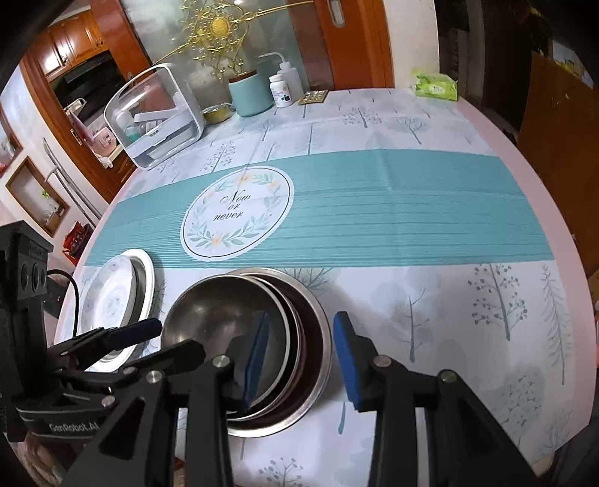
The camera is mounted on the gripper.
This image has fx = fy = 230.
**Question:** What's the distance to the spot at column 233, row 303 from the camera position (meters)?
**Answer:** 0.182 meters

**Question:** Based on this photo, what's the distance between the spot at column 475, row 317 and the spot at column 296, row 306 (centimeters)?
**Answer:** 18.3 centimeters

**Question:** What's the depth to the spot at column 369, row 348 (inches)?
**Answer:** 3.4 inches

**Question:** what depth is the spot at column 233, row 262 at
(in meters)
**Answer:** 0.289 meters

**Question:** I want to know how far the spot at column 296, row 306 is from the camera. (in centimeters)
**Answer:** 17.7 centimeters

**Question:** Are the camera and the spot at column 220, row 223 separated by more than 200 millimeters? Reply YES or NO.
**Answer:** YES

